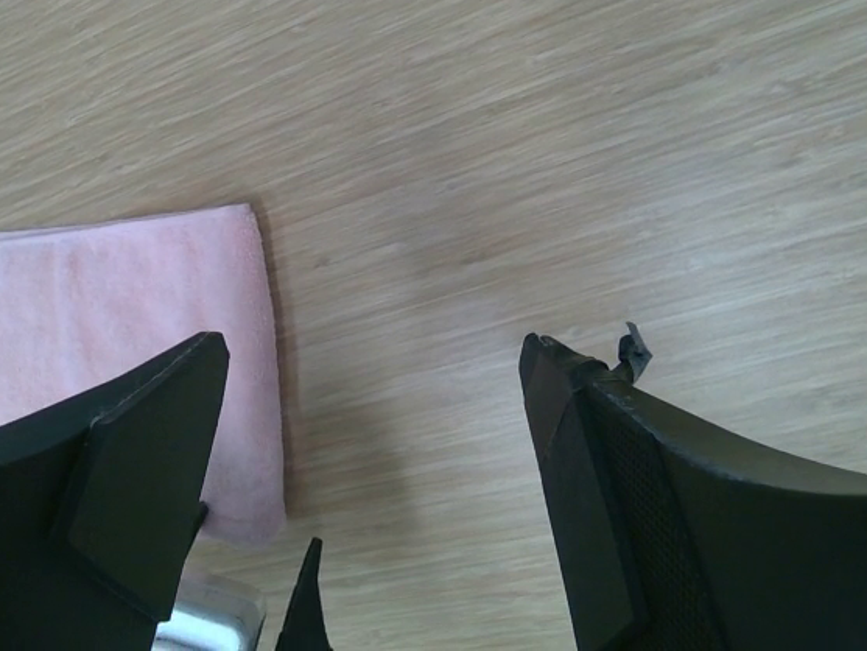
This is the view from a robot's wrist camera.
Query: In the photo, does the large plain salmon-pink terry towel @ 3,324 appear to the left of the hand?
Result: yep
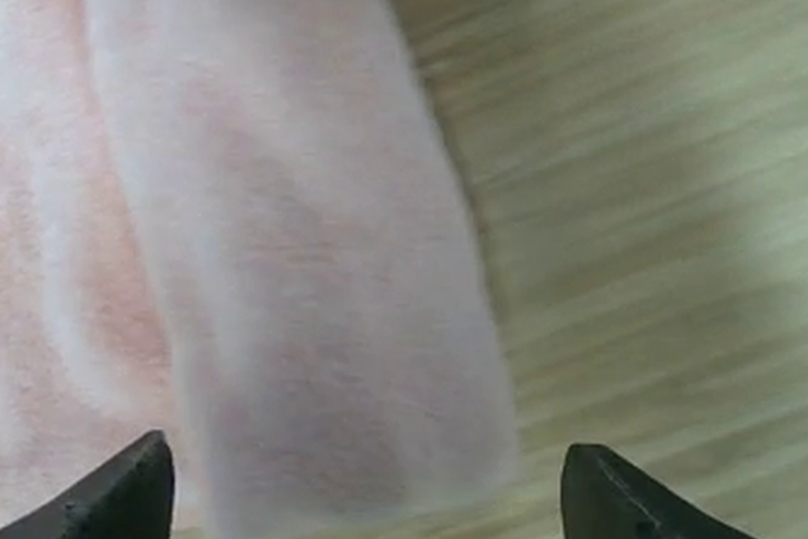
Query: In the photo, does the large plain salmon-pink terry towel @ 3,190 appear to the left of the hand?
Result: yep
